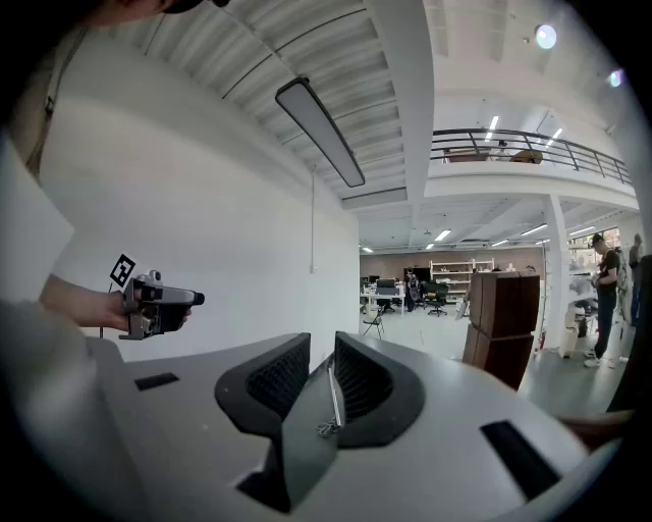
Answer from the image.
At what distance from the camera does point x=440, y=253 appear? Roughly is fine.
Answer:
221 inches
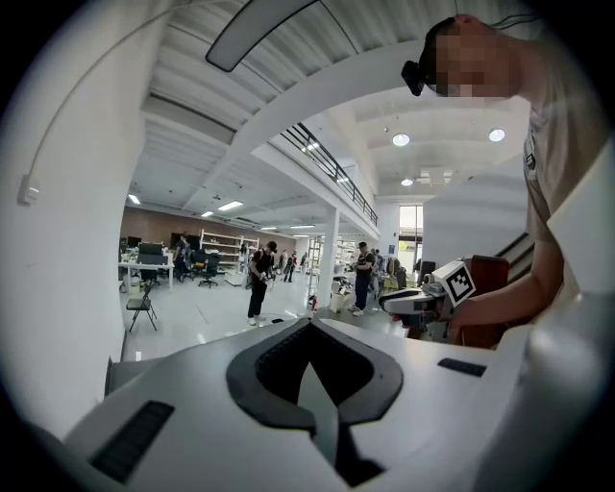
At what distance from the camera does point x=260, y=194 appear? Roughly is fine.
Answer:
144 inches
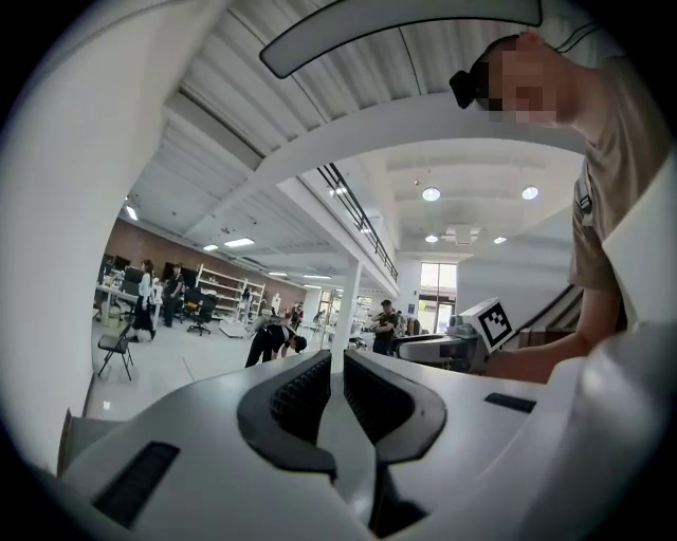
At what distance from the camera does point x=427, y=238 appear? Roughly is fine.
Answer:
263 inches
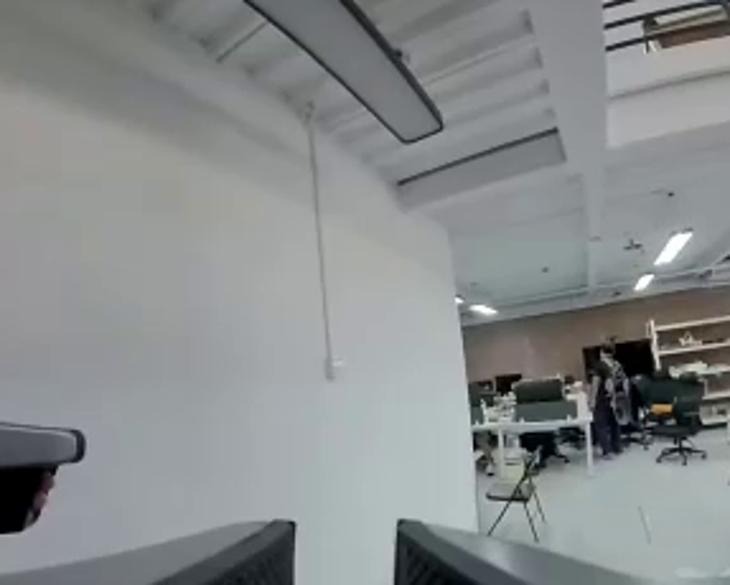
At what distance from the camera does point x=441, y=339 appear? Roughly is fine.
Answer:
116 inches
